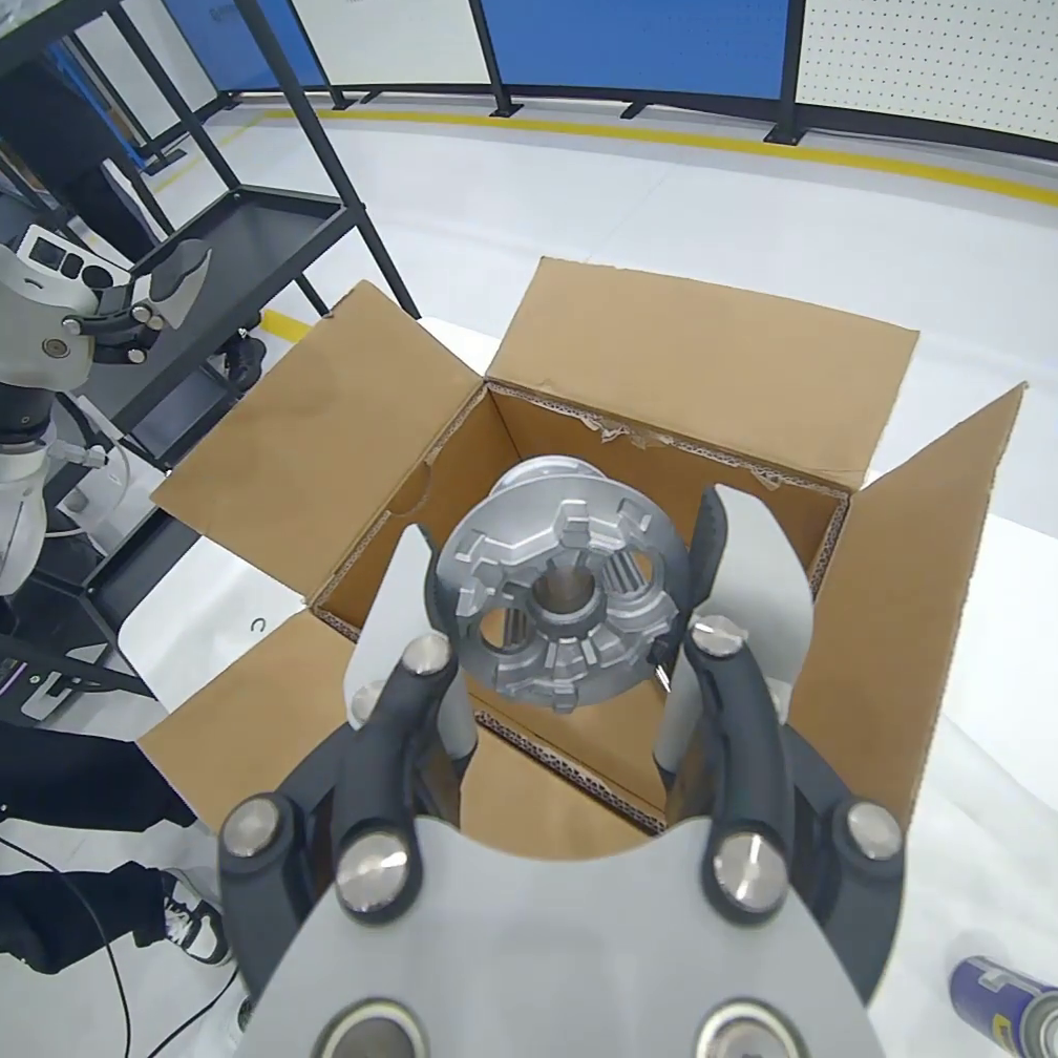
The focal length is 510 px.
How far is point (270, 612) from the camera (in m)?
0.55
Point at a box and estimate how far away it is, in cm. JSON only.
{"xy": [726, 368], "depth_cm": 35.6}
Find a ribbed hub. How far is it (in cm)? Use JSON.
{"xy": [557, 600], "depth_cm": 10.9}
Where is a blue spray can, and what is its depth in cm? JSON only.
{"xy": [1021, 1009], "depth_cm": 24.2}
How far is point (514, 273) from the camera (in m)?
1.78
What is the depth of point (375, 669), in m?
0.09
